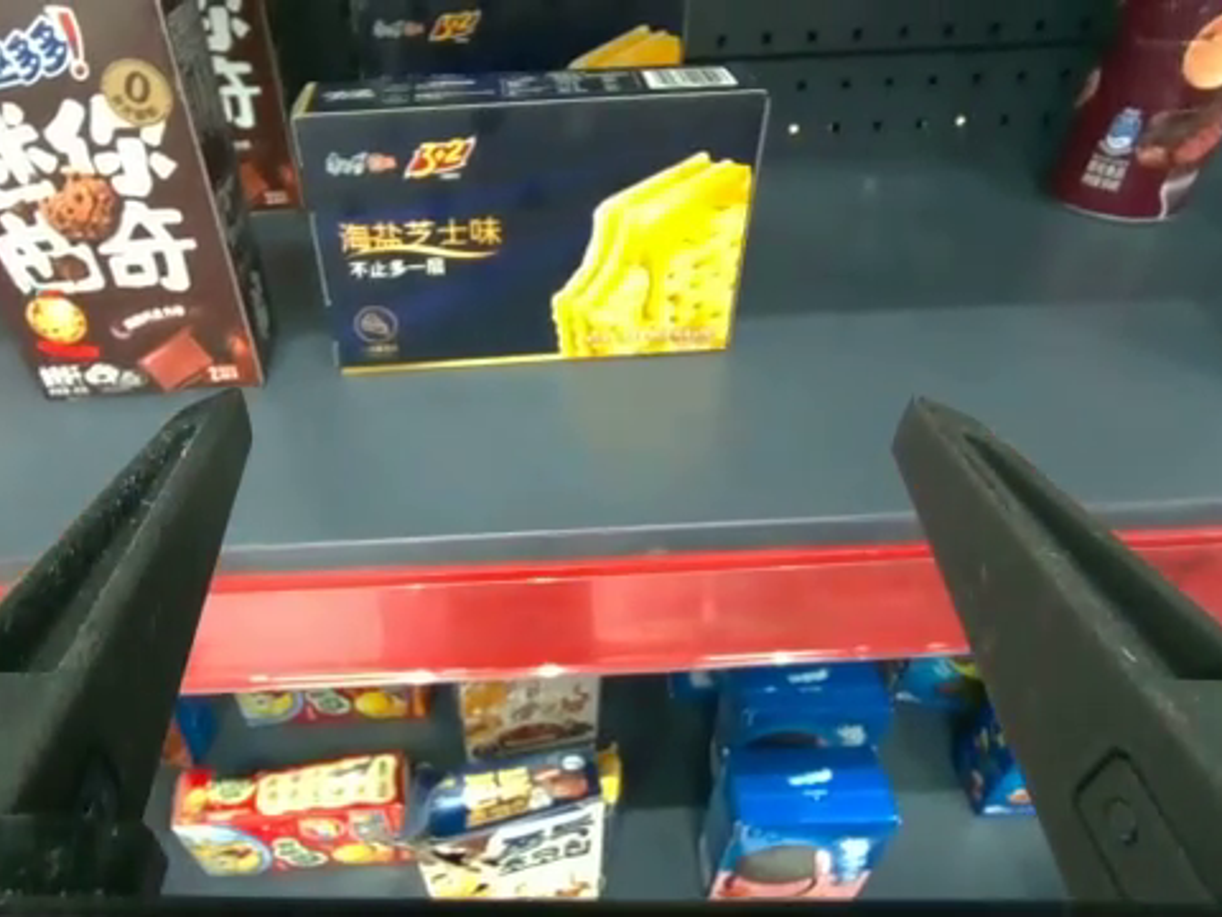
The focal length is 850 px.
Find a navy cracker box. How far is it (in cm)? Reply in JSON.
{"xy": [533, 227], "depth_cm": 30.1}
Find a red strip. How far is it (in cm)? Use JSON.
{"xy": [558, 599], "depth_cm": 26.8}
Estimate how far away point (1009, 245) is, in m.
0.40
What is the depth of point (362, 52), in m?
0.39
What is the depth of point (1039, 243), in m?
0.41
